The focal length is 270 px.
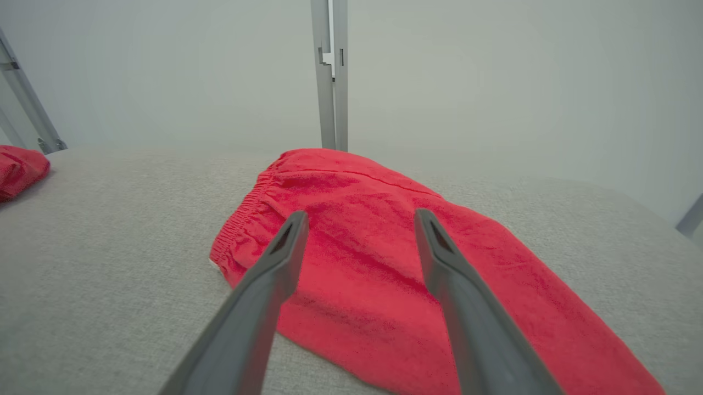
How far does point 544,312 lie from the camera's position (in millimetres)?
192

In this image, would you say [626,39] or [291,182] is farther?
[626,39]

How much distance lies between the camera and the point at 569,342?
0.180m

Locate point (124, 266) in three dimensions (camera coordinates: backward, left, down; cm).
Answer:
(-24.2, 20.9, 6.4)

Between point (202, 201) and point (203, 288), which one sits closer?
point (203, 288)

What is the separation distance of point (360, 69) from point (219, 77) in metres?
0.375

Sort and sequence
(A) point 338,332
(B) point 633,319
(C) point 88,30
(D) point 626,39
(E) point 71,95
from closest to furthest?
(A) point 338,332 < (B) point 633,319 < (D) point 626,39 < (C) point 88,30 < (E) point 71,95

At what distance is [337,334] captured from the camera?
0.600 feet

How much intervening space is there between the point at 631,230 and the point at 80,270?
1.902 feet

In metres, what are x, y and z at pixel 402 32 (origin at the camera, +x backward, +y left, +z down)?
(-0.569, -0.108, -0.351)

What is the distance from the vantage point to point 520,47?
1.781 ft

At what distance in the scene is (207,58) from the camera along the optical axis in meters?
0.683

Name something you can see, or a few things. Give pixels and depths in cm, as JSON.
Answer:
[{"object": "garment", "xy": [357, 247], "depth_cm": 21.3}]

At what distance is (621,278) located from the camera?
24.0cm

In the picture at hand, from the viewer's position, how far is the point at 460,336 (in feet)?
0.218

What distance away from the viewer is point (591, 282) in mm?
236

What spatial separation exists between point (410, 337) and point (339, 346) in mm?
48

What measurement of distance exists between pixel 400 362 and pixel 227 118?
2.565 feet
